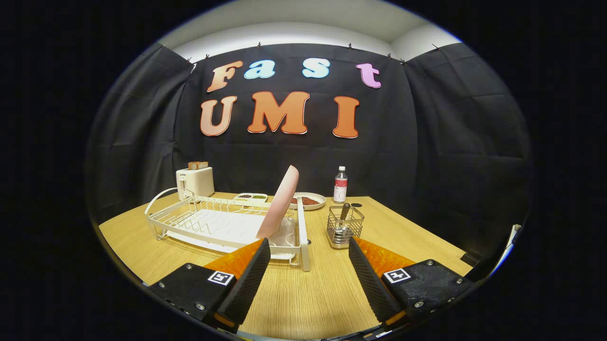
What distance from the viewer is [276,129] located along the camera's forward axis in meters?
0.824

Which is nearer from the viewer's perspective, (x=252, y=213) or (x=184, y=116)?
(x=252, y=213)

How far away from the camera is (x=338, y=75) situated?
79.1 cm

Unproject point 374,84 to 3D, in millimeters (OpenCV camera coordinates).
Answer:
(461, -718, 799)

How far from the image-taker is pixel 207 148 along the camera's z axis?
2.707ft

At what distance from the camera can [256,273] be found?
0.299 ft

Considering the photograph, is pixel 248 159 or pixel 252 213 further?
pixel 248 159

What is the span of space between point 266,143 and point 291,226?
58.5 centimetres

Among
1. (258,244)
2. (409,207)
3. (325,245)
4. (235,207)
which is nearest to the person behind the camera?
(258,244)

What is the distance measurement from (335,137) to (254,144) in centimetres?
46.2

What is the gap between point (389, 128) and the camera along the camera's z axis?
2.736 feet

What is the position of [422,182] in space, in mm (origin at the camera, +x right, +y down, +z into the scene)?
(760, 40, 813)

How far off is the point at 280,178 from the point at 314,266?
0.651 m

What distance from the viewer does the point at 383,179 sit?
86.9cm

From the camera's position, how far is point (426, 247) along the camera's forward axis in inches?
10.31

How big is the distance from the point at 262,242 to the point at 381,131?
95.0 cm

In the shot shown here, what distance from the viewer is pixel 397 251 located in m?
0.276

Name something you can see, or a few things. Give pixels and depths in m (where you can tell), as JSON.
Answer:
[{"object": "dish rack", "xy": [223, 224], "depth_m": 0.401}, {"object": "pink plate", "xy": [280, 201]}, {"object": "white toaster", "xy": [195, 182], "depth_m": 0.543}, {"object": "wire basket", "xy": [344, 227]}, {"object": "water bottle", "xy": [340, 184]}, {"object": "wooden tabletop", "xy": [303, 293]}]
